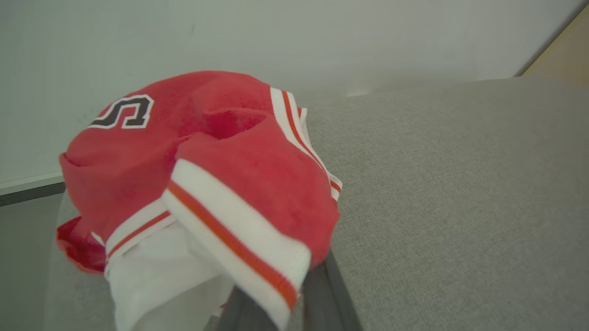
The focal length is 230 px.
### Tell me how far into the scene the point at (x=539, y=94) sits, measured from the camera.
It's roughly 13.8 in from the lens.

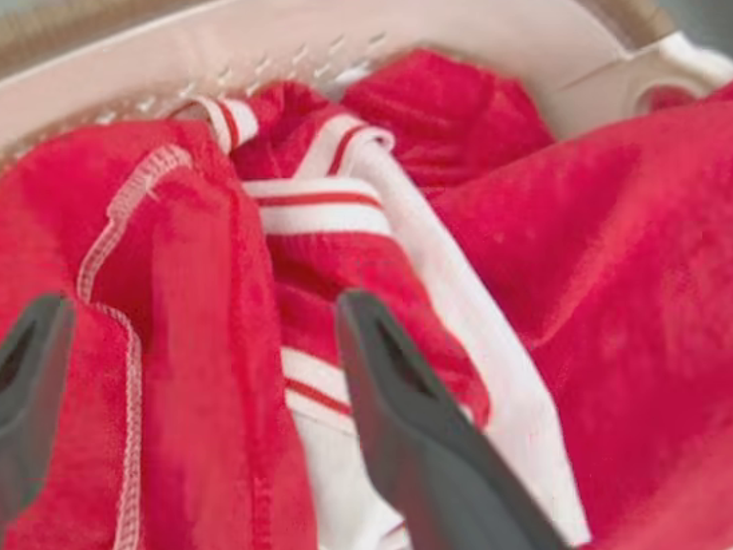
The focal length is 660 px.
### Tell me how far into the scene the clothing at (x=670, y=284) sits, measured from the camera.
It's roughly 7.1 in from the lens.

